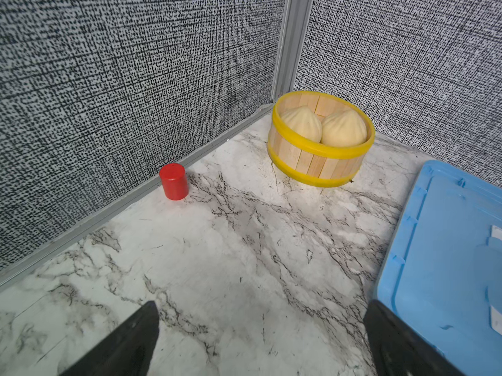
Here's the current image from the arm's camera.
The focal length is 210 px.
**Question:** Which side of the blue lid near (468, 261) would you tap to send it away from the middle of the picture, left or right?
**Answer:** left

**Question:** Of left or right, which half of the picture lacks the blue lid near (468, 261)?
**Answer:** left

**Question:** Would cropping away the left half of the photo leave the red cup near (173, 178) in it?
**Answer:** no

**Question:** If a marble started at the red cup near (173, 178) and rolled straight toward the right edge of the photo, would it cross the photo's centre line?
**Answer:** yes

